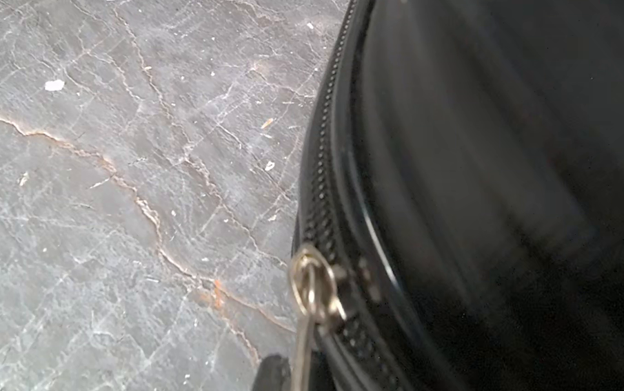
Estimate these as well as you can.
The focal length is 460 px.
- the point at 231,20 observed depth: 0.242 metres
- closer to camera (the point at 343,365 vs the point at 182,316): the point at 343,365
- depth reading for the point at 242,117: 0.217 metres
- camera distance difference the point at 283,80 vs the point at 69,215: 0.046 metres
- range the point at 283,80 to the point at 69,215: 0.113 metres
- the point at 343,365 → the point at 182,316 length: 0.102 metres
